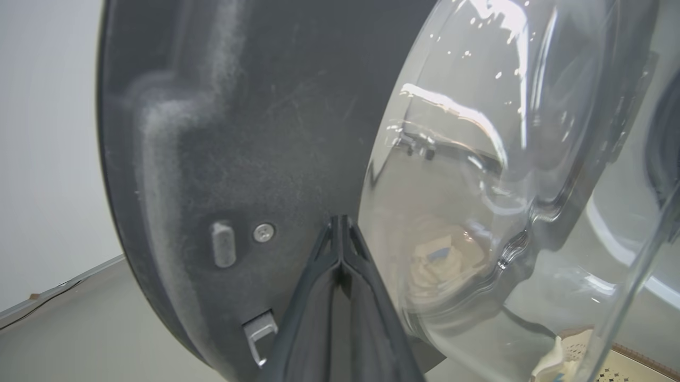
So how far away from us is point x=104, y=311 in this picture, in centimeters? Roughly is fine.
Roughly 46 centimeters
